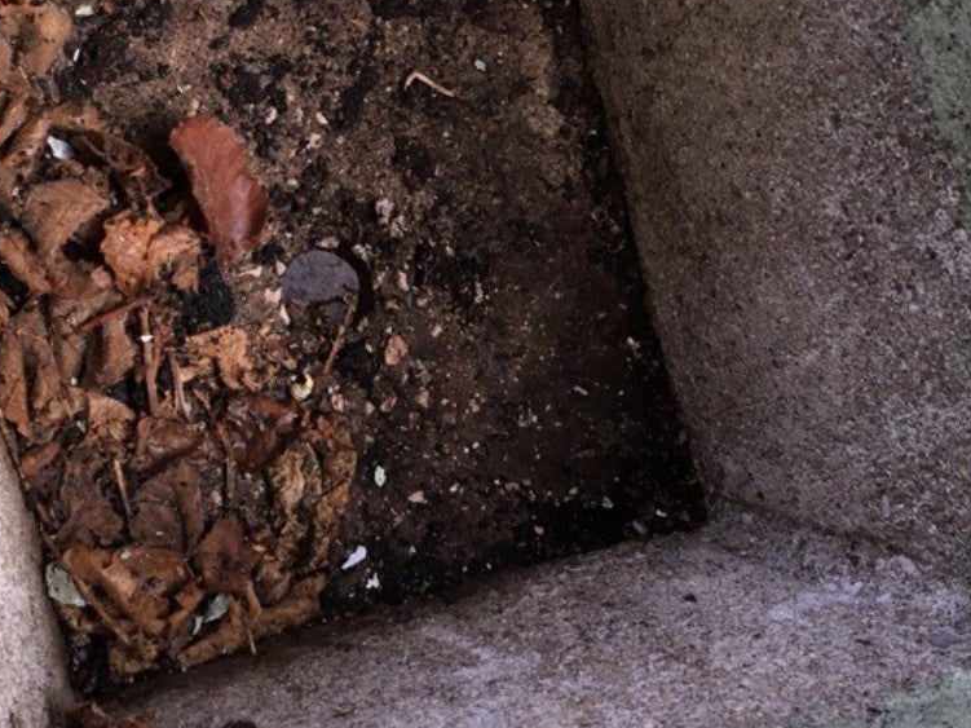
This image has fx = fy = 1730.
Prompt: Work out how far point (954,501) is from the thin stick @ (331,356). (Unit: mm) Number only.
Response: 152

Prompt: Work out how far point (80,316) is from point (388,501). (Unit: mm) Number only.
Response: 88

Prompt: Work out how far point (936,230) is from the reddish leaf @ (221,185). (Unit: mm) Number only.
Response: 167

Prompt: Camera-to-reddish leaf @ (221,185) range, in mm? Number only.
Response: 415

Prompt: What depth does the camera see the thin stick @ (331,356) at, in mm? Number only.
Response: 426

